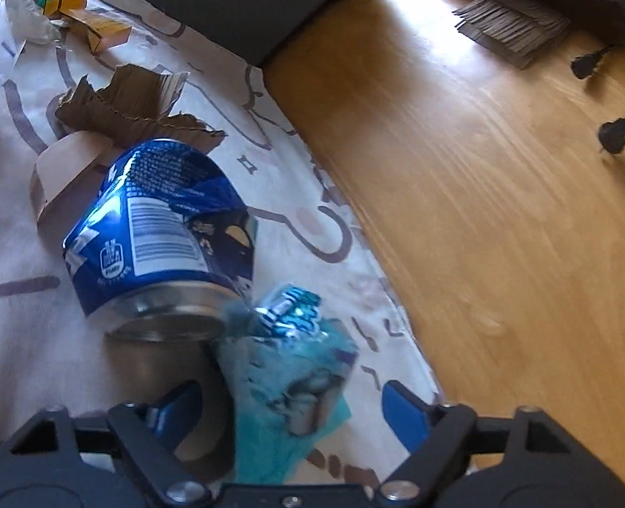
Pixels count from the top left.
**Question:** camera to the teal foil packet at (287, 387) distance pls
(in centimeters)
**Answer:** About 13.6 centimeters.

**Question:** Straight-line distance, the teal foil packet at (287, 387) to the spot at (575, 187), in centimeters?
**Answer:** Roughly 35.4 centimeters in a straight line.

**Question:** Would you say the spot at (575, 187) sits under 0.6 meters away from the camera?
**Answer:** yes

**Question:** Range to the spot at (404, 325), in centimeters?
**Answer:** The depth is 37.2 centimeters.

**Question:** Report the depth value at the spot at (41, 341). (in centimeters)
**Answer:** That's 10.9 centimeters.

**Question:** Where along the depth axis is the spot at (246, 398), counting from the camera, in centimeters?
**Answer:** Around 13.1 centimeters.

